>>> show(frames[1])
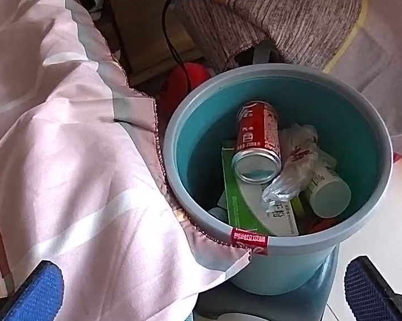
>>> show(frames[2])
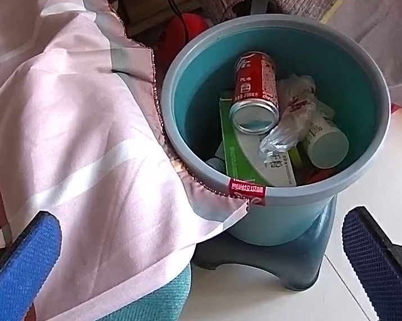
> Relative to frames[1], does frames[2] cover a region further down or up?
down
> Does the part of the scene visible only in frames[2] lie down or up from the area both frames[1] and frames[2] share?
down
